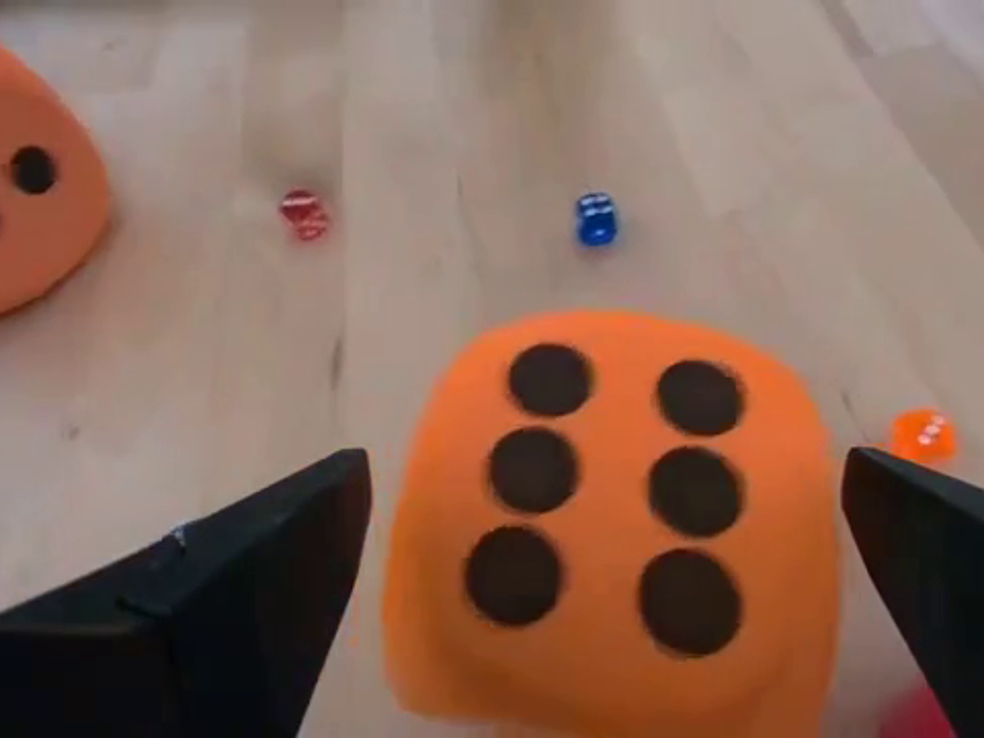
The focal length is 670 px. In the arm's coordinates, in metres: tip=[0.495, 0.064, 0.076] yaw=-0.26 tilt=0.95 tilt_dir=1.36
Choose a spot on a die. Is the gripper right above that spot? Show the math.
Die: at (3, 177)
Spot straight below the gripper: (616, 494)
Error right in the picture ≈ -0.199 m
Error up in the picture ≈ 0.131 m
Picture right, in the arm's axes = (cos(yaw), sin(yaw)) = (cos(-0.26), sin(-0.26)) = (0.966, -0.257)
Picture up, in the arm's axes = (-sin(yaw), cos(yaw)) = (0.257, 0.966)
Move = error right · picture right + error up · picture up = -0.199 · (0.966, -0.257) + 0.131 · (0.257, 0.966) = (-0.159, 0.178) m
Target = tip + move = (0.495, 0.064) + (-0.159, 0.178) = (0.336, 0.242) m
Distance to move = √((-0.159)² + 0.178²) = 0.239 m
Lined up (within 0.02 m)? 0.239 ≥ 0.02, so no
